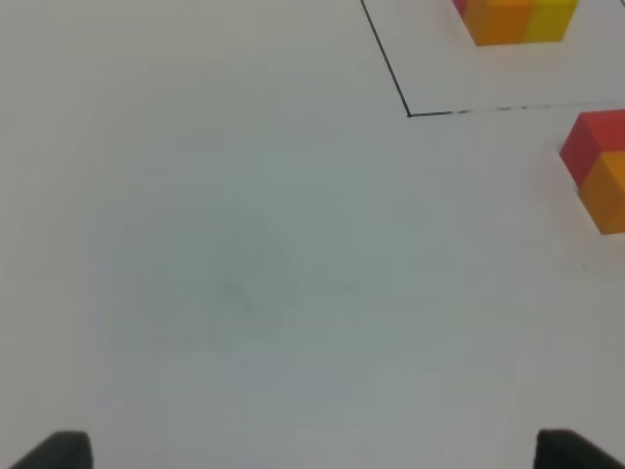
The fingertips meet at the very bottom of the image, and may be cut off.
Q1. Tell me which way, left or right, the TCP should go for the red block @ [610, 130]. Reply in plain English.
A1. Right.

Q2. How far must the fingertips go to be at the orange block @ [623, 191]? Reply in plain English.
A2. 39.5 centimetres in a straight line.

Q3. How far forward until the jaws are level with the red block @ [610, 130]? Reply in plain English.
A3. Around 38.4 centimetres to go.

